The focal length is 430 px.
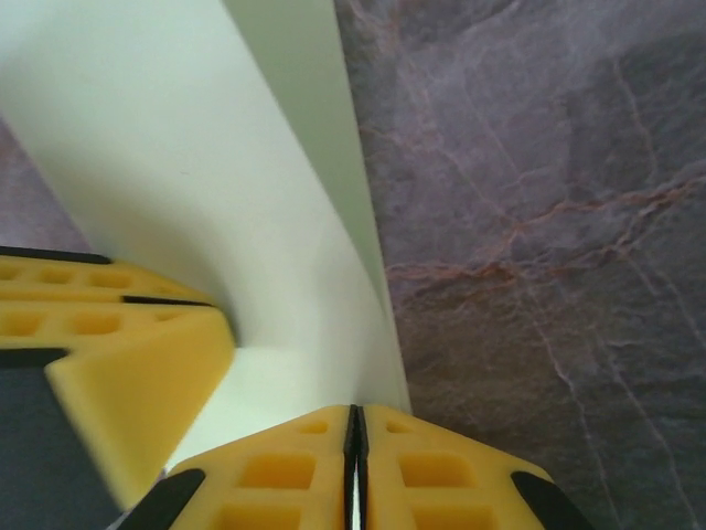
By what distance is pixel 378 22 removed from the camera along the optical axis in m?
0.070

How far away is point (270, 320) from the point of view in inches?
3.94

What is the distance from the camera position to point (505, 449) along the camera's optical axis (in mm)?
77

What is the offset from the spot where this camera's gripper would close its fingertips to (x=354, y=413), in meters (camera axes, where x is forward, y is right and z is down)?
(-0.006, -0.001, -0.004)

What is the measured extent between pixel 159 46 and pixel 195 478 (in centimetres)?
8.6

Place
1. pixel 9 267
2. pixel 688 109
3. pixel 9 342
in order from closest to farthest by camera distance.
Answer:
pixel 688 109 < pixel 9 342 < pixel 9 267

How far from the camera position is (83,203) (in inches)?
5.00

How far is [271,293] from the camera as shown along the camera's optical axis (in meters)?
0.097

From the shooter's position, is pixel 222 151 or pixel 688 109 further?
pixel 222 151

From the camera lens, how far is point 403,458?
0.069 meters

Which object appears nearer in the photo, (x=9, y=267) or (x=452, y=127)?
(x=452, y=127)

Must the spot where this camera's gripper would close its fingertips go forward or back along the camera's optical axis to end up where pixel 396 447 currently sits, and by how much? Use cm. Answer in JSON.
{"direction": "back", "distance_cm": 2.3}

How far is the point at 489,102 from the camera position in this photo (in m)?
0.064

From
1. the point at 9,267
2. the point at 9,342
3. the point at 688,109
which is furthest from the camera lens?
the point at 9,267

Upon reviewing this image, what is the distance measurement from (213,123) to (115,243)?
0.057 metres

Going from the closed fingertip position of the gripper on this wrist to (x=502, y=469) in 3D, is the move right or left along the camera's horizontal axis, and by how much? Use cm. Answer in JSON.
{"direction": "right", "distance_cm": 2.1}

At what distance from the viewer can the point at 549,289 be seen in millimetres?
66

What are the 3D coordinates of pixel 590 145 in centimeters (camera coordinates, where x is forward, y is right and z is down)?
(5.9, 3.2, -1.6)

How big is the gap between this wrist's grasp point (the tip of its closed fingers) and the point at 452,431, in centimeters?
2.1

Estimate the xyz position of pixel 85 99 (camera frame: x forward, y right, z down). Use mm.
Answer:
(111, -71, -42)

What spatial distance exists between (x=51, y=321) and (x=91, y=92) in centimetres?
6.1

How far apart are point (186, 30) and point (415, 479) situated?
9.6 centimetres

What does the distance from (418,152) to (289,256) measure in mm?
35

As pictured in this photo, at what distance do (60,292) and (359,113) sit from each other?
7.6cm

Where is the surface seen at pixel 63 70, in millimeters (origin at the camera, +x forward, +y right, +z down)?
(112, -77, -50)

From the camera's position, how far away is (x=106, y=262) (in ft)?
0.384

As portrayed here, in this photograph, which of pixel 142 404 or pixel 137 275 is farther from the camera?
pixel 137 275
